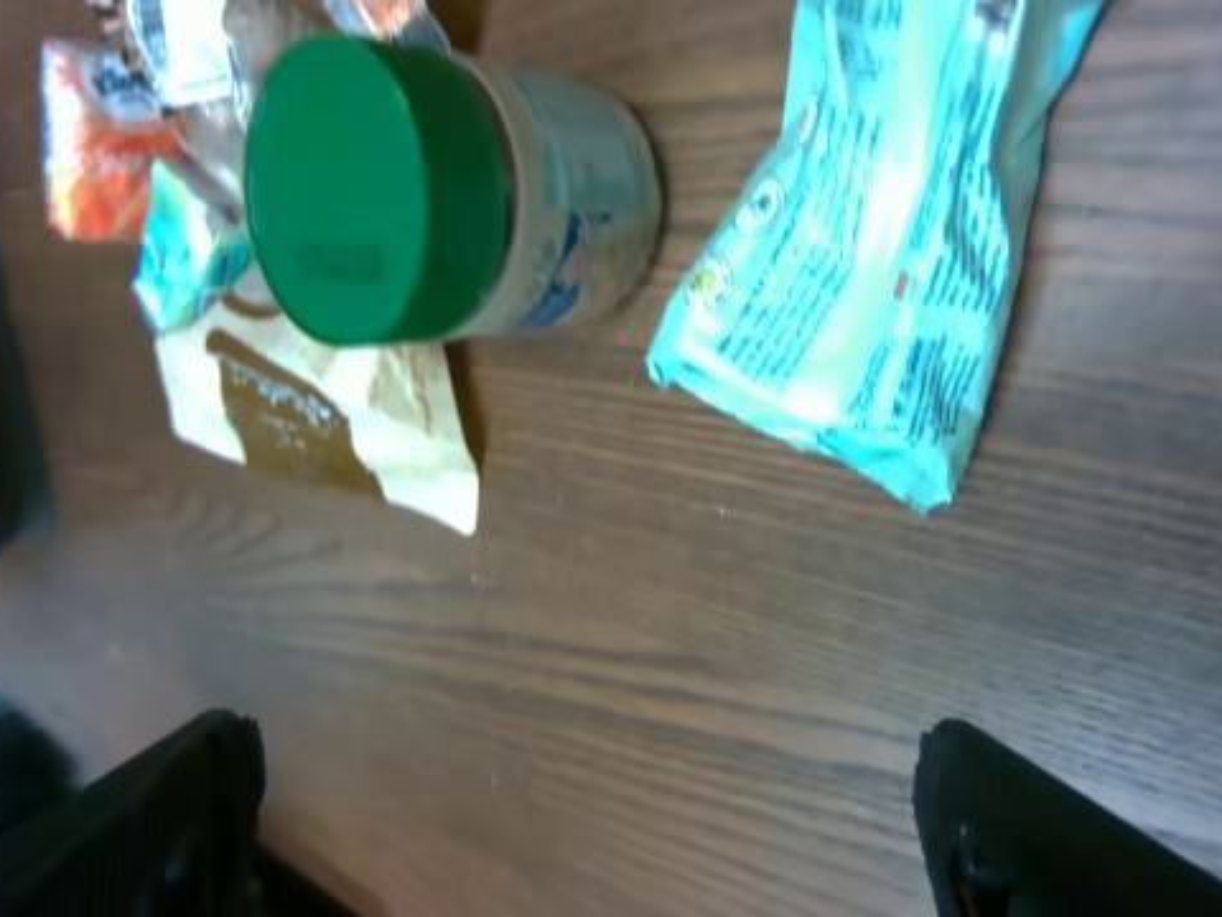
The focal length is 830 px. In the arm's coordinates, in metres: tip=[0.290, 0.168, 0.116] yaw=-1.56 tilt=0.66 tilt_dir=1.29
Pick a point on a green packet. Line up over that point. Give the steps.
Green packet: pixel (836, 317)
Spot straight below the gripper: (914, 512)
Gap right in the image ~ -0.016 m
Gap up in the image ~ 0.043 m
Image right, in the arm's axes = (cos(yaw), sin(yaw)) = (cos(-1.56), sin(-1.56)) = (0.011, -1.000)
Image up, in the arm's axes = (-sin(yaw), cos(yaw)) = (1.000, 0.011)
Move = gap right * image right + gap up * image up = -0.016 * (0.011, -1.000) + 0.043 * (1.000, 0.011) = (0.043, 0.016) m
Goal = tip + move = (0.290, 0.168) + (0.043, 0.016) = (0.333, 0.184) m
Distance to move = sqrt(0.043**2 + 0.016**2) = 0.046 m
Lined up before the move (within 0.02 m)? 0.046 >= 0.02, so no
